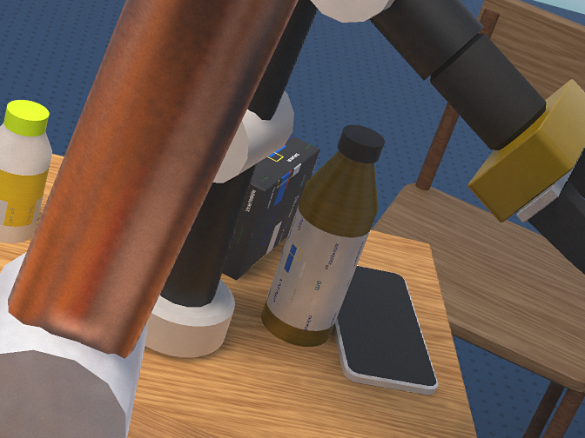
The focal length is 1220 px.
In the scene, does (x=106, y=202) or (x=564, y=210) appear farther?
(x=564, y=210)

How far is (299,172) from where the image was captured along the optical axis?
0.963 m

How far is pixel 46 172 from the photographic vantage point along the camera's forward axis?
88.3 cm

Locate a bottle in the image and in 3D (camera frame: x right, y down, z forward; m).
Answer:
[325,242], at (0.023, 0.016, 0.848)

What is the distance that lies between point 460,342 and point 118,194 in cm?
230.2

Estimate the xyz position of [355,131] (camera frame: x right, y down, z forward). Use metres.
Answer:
(0.043, -0.060, 0.838)

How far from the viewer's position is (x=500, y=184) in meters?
0.648

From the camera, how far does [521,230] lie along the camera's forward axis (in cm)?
225.5

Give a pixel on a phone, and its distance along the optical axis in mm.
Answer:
[382,335], 921 mm

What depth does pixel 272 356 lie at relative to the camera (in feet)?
2.857

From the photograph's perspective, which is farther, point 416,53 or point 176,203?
point 416,53

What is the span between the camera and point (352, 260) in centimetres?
86.3

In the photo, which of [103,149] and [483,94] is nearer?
[103,149]

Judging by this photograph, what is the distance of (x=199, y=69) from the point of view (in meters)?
0.477

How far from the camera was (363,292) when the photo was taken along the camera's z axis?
96.5cm

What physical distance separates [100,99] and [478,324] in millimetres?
1492

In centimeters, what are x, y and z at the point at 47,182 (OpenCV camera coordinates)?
(-19.8, -2.9, 98.2)

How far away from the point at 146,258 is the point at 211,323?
306 millimetres

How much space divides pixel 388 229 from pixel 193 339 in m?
1.305
